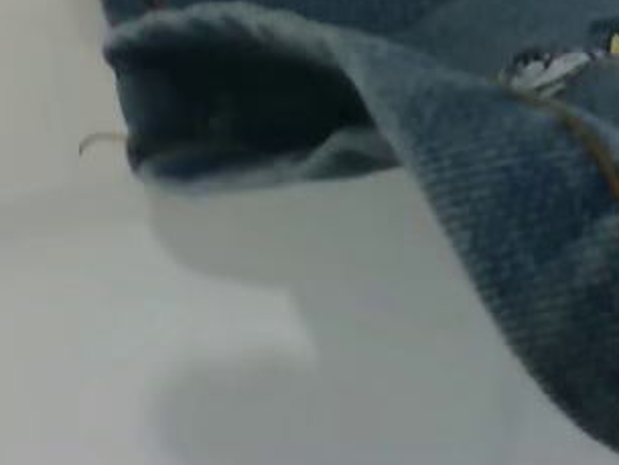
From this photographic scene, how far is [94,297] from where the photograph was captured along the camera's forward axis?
31.0 cm

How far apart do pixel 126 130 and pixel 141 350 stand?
55 millimetres

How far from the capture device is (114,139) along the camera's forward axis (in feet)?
1.033

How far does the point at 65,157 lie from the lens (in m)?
0.316

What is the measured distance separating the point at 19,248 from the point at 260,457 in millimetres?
79

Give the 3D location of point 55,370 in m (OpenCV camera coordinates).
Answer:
(-0.062, 0.034, 0.307)

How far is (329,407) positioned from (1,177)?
10.0cm

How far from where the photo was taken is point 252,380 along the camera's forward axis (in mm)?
306

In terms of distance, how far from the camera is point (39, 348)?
0.308 meters

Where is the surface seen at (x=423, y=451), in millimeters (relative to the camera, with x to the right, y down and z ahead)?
(28, 54, 302)

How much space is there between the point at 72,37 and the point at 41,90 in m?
0.016

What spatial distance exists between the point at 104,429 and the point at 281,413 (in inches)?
1.70

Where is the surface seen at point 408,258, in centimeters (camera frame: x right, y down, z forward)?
(2.5, 0.7, 31.1)

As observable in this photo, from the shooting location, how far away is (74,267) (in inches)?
12.26

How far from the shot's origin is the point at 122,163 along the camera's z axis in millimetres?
315

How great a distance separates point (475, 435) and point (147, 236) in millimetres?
96

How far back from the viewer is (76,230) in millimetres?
313

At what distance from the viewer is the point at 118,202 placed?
0.314m
